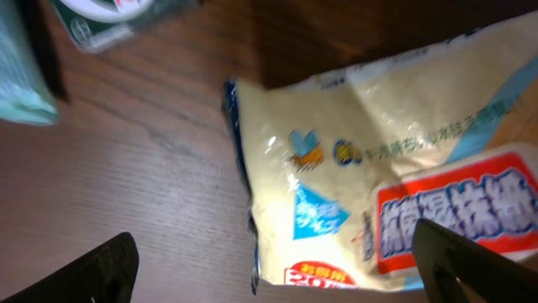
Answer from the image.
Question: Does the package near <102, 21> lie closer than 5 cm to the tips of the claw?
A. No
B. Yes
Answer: A

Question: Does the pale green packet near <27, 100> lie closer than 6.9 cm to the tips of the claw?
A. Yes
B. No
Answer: B

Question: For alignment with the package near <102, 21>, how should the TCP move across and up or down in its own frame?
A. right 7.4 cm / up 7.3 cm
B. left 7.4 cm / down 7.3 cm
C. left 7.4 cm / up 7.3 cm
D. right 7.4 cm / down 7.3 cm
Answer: C

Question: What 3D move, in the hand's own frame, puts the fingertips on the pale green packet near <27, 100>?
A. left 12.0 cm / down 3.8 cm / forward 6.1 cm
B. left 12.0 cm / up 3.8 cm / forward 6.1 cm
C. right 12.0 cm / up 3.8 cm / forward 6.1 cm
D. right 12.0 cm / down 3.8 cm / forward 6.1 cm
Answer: B

